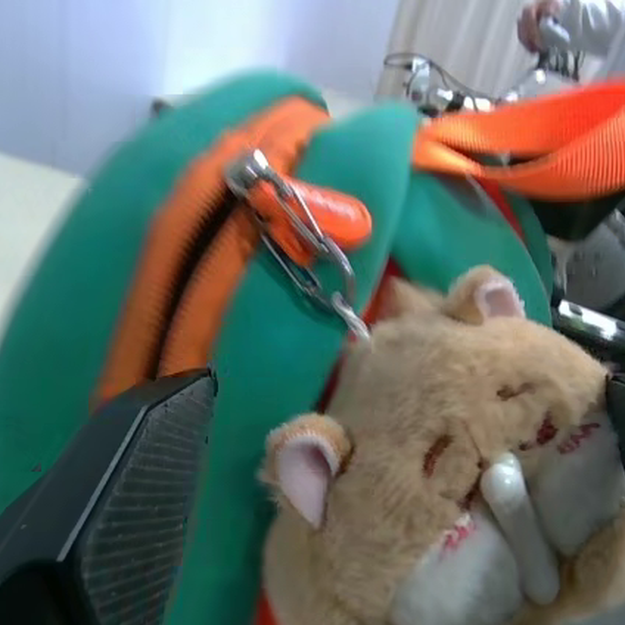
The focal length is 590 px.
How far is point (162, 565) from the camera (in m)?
0.078
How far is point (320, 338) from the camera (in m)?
0.117
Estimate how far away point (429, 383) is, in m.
0.100
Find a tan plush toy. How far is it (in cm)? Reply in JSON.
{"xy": [422, 585], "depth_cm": 9.6}
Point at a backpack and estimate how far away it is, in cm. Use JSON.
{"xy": [235, 239], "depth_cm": 11.6}
